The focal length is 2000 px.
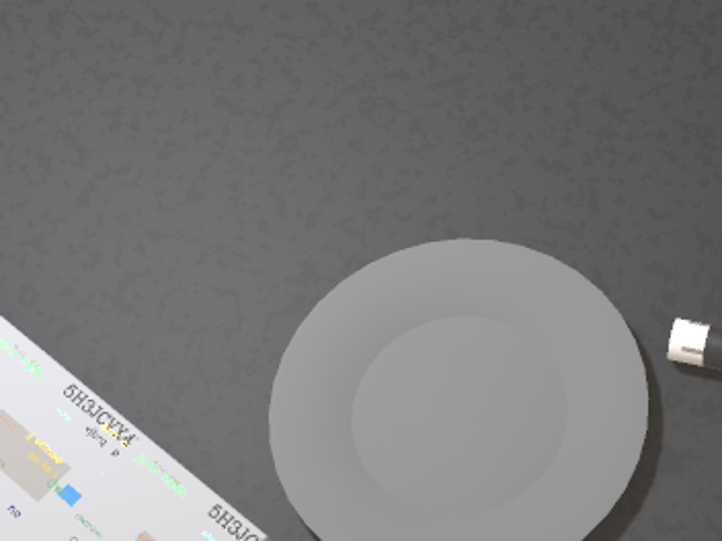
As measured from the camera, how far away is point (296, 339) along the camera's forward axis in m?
1.267

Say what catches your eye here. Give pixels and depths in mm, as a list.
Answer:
- plate [458, 412]: 1237 mm
- battery [712, 347]: 1208 mm

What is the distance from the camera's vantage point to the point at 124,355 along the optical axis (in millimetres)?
1299

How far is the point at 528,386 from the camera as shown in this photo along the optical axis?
123.8cm

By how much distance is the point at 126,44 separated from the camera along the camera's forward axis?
4.647 feet

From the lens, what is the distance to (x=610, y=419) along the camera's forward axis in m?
1.211

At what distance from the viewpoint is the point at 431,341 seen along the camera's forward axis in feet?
4.147
